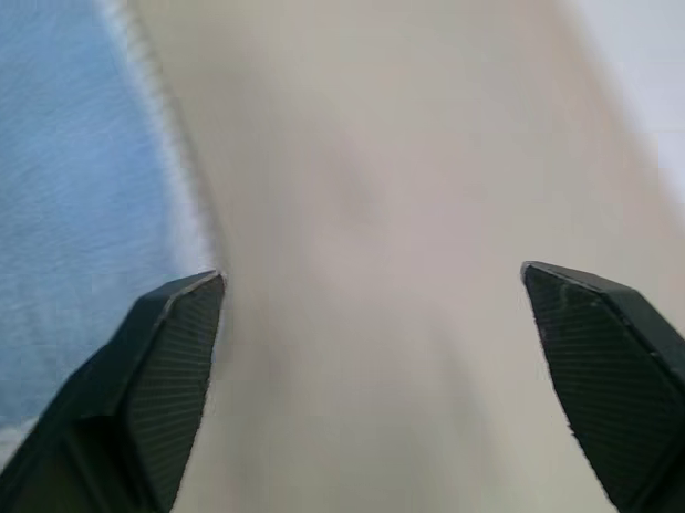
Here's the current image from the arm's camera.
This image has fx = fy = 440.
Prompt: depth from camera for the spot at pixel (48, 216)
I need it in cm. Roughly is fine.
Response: Approximately 12 cm.

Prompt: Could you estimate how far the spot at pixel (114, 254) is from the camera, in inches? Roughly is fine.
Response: About 5 in.

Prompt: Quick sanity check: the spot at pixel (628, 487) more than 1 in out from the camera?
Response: Yep.

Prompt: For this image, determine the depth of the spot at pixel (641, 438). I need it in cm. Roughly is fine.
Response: Depth: 6 cm.

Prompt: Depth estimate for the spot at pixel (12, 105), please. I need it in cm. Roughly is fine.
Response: Estimated at 12 cm.

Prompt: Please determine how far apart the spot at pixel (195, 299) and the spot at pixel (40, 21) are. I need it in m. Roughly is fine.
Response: Just about 0.12 m.

